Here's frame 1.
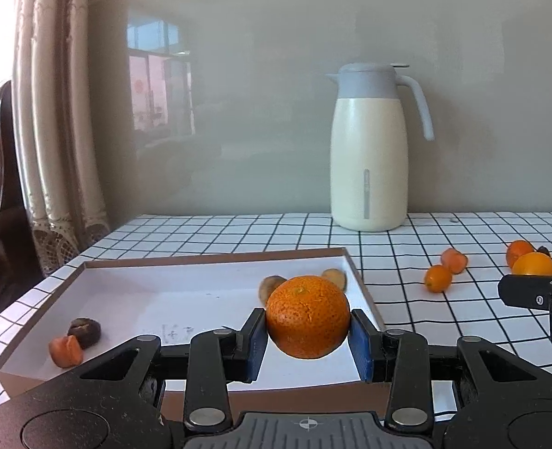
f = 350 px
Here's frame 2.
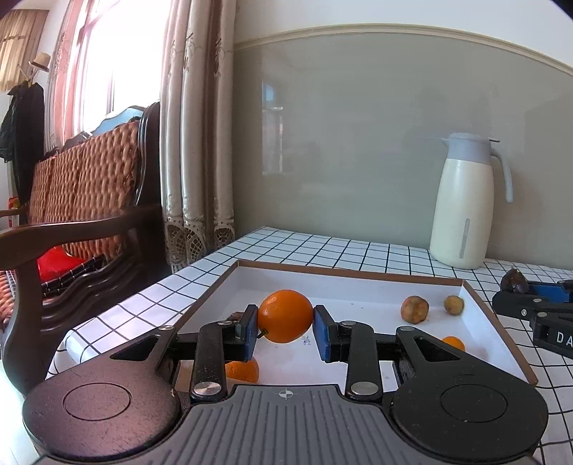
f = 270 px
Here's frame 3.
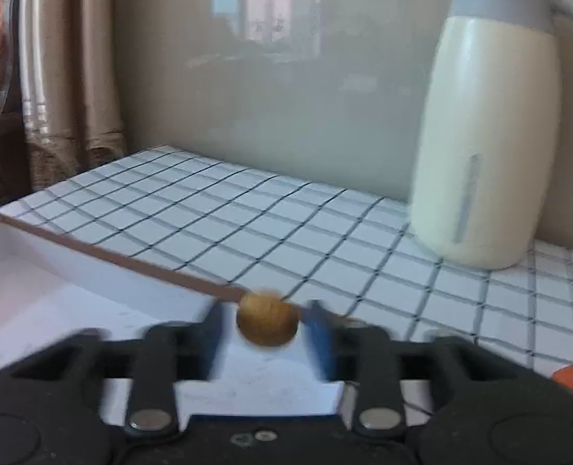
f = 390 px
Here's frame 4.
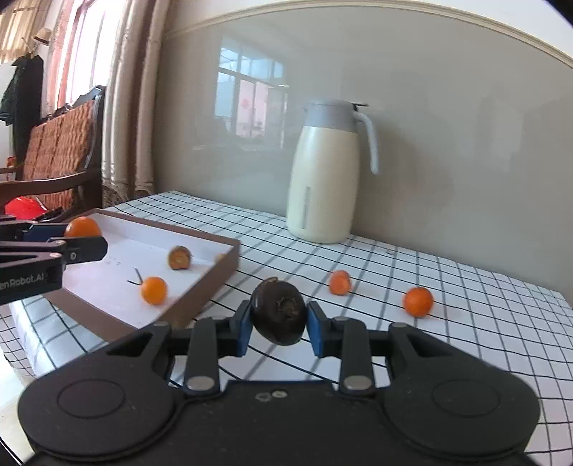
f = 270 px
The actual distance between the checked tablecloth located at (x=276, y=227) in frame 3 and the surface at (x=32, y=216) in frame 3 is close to 294 millimeters.
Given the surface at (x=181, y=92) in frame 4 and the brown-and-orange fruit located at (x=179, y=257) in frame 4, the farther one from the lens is the surface at (x=181, y=92) in frame 4.
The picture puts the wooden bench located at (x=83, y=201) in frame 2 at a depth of 849 millimeters.
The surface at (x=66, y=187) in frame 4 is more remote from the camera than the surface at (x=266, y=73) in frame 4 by 104 millimeters.
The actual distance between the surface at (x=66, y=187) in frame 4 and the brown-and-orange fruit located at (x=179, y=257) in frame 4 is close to 698 millimeters.
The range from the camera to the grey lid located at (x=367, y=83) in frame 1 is 499 millimeters.
